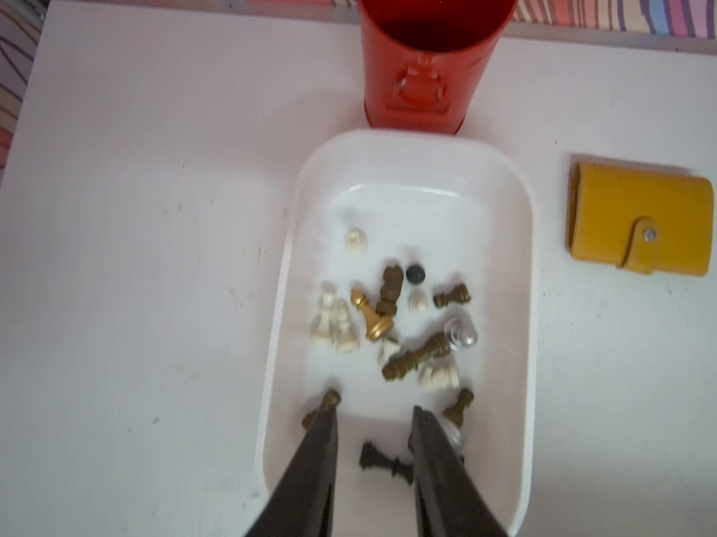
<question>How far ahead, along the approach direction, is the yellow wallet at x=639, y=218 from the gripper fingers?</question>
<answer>0.173 m</answer>
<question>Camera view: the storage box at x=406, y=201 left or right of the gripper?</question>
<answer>right</answer>
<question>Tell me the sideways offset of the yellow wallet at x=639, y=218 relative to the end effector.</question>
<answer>0.214 m to the right</answer>
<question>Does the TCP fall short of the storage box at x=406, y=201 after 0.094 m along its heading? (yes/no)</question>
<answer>yes</answer>
